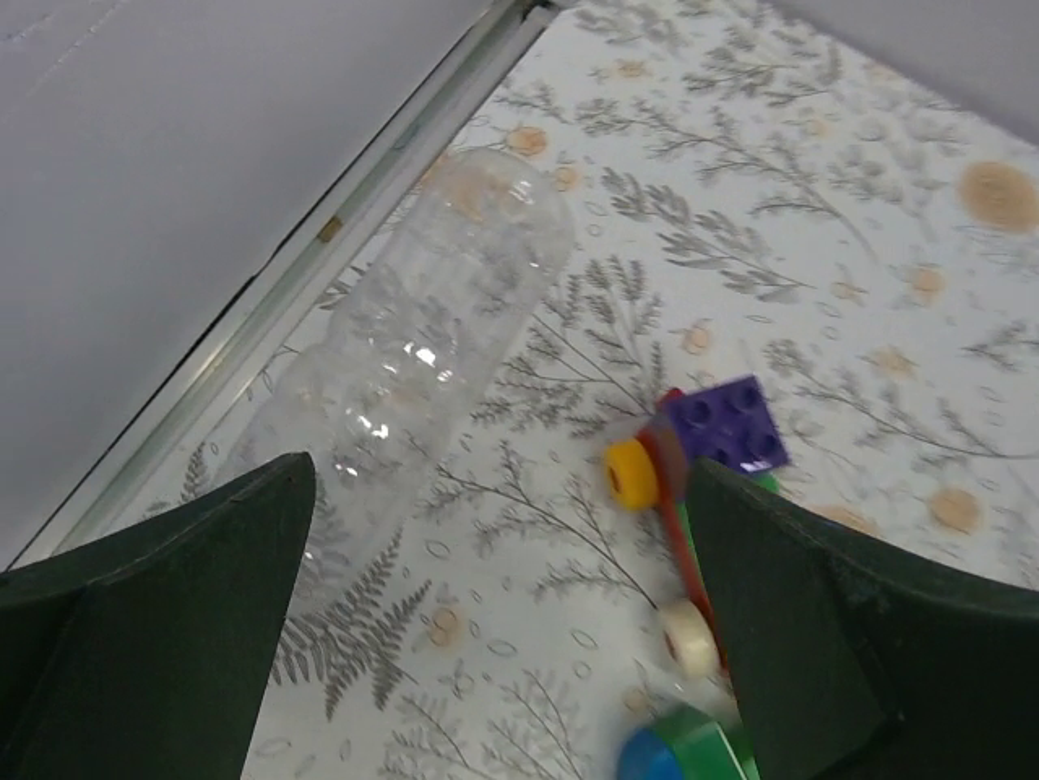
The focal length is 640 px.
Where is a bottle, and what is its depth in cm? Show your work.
Pixel: (374, 398)
Opposite edges: (326, 332), (458, 421)
Span in pixels = sqrt((458 - 326)^2 + (421 - 332)^2) = 159 px
True span ≈ 7.0 cm
Depth = focal length * true span / span in pixels = 640 * 7.0 / 159 = 28.2 cm
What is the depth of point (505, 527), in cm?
25.7
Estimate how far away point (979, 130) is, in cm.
32.3
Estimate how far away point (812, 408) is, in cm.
27.6
